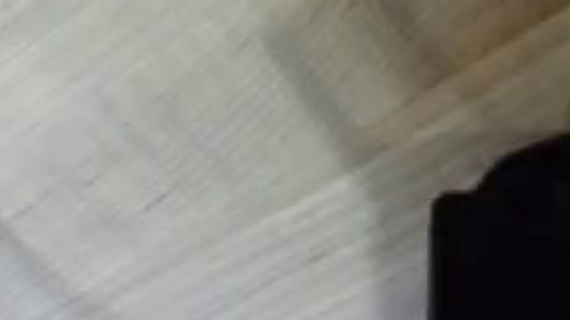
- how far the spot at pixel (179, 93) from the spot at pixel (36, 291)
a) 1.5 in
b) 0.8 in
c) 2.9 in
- c) 2.9 in
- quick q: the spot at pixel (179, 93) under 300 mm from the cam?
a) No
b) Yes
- b) Yes
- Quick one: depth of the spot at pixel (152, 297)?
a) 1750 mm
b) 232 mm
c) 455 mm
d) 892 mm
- b) 232 mm
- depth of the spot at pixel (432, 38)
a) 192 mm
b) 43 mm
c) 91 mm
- a) 192 mm
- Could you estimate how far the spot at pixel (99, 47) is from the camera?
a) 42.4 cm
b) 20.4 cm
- b) 20.4 cm
